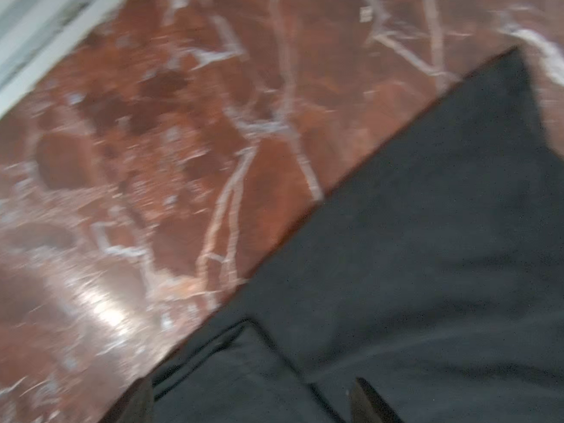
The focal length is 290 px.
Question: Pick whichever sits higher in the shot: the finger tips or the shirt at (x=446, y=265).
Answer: the shirt at (x=446, y=265)

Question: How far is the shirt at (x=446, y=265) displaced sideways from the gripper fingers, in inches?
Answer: right: 5.7 in

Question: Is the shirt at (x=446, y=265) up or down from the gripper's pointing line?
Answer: down

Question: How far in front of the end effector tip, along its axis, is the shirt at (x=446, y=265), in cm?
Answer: 11.9 cm

